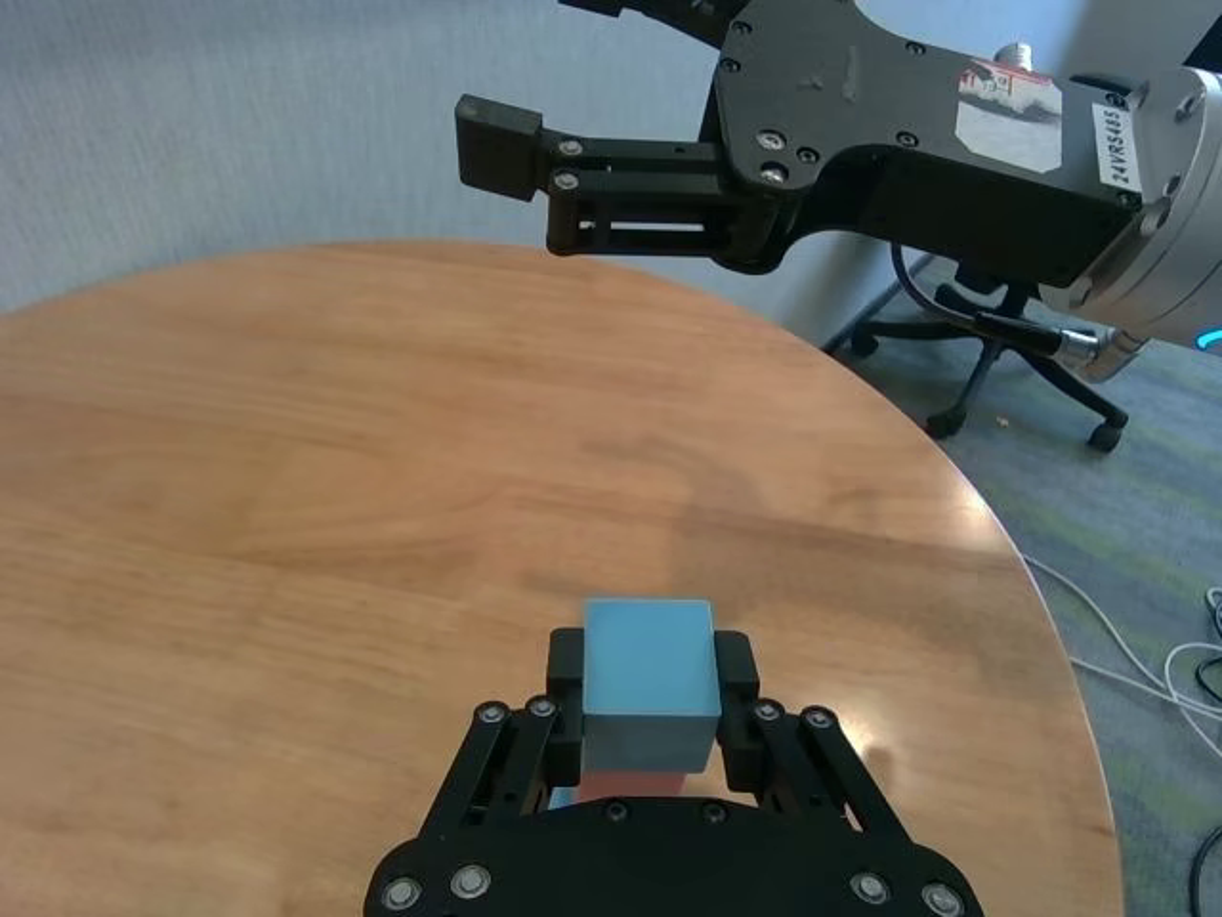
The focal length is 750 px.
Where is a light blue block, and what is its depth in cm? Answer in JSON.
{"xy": [652, 705], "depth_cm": 15.9}
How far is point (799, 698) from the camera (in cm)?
27.4
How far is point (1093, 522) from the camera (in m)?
1.455
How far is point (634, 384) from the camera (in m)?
0.415
